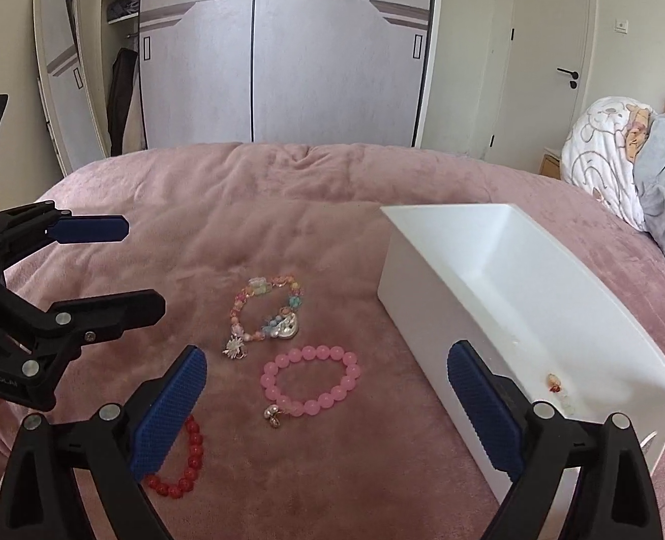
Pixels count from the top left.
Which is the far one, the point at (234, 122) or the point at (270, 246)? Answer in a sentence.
The point at (234, 122) is further.
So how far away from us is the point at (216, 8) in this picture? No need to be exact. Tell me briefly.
108 centimeters, roughly.
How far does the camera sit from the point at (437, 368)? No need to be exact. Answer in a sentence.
The point at (437, 368) sits about 23 centimeters away.
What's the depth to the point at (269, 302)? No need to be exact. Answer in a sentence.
It's about 30 centimeters away.
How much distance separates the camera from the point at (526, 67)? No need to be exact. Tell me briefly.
157 centimeters, roughly.
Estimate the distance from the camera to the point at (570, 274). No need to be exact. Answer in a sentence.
That's 24 centimeters.
